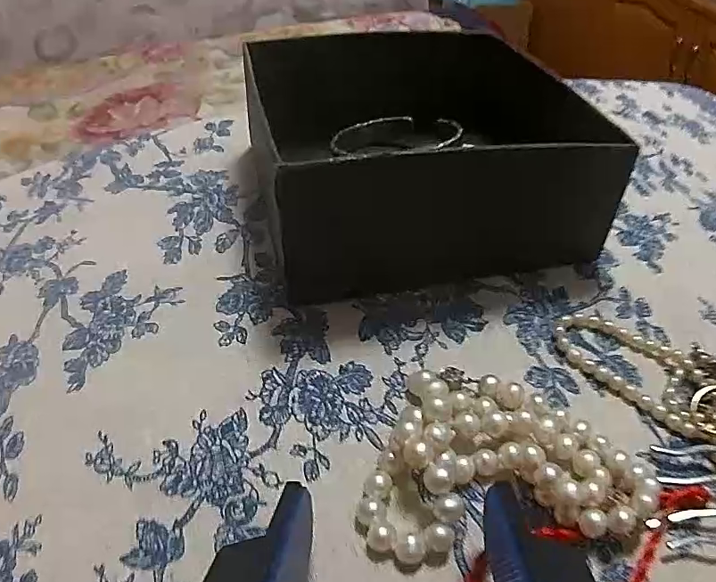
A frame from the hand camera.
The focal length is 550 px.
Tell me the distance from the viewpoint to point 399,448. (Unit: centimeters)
14 centimeters
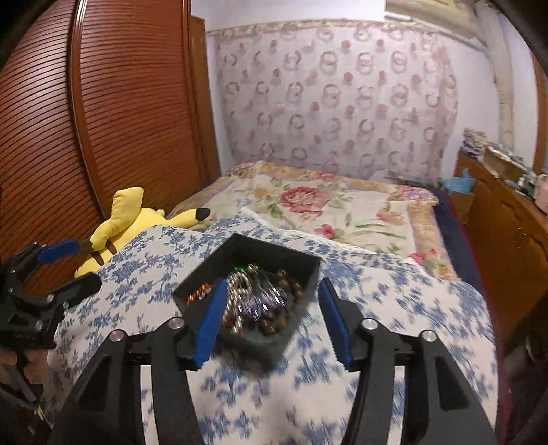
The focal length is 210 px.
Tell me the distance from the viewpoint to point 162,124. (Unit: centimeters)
88 centimeters
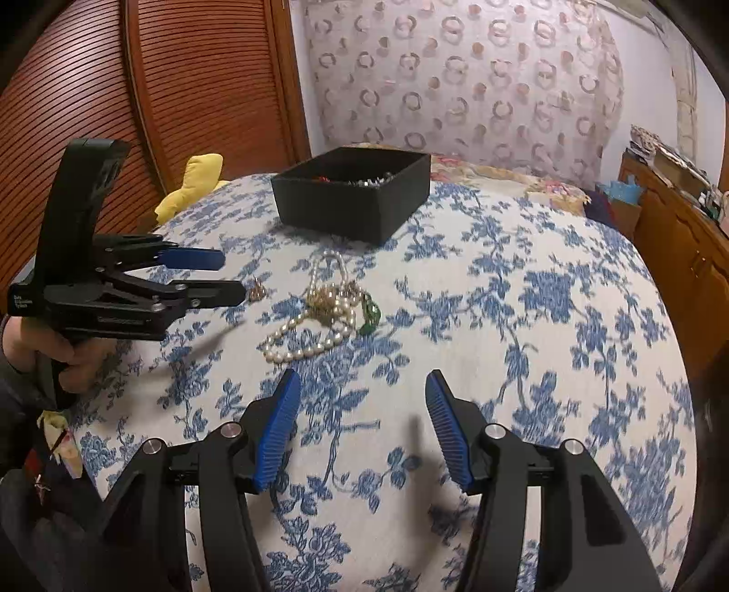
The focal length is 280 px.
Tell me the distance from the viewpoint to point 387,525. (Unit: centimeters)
10 centimeters
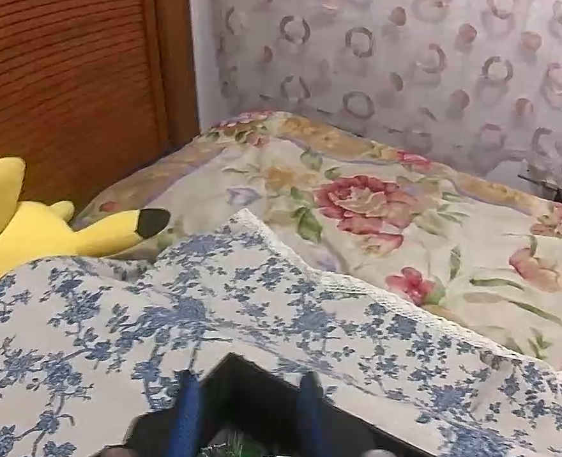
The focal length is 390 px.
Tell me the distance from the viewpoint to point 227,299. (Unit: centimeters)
55 centimeters
